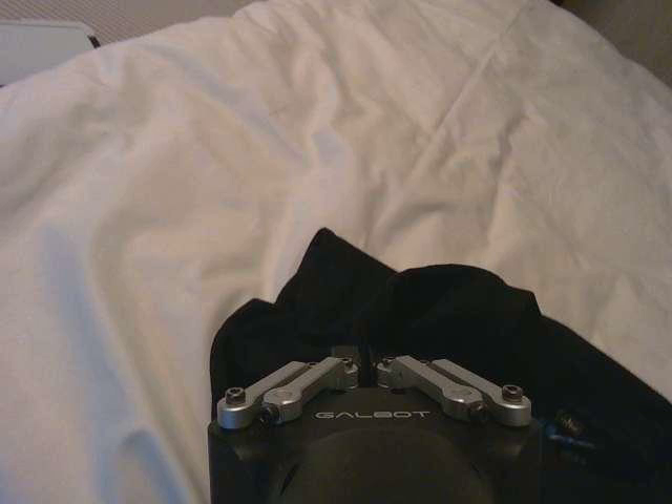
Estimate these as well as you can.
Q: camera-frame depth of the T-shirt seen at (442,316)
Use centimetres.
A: 25.0 cm.
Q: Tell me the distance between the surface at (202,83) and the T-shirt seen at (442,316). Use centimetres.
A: 29.4 cm.
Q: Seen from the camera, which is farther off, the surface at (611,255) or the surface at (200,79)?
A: The surface at (611,255).
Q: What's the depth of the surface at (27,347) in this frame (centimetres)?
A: 21.1 cm.
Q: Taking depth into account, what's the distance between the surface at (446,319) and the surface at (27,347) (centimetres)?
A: 22.8 cm.
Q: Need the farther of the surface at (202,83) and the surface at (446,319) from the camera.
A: The surface at (202,83).
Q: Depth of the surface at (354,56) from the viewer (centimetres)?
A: 51.8 cm.
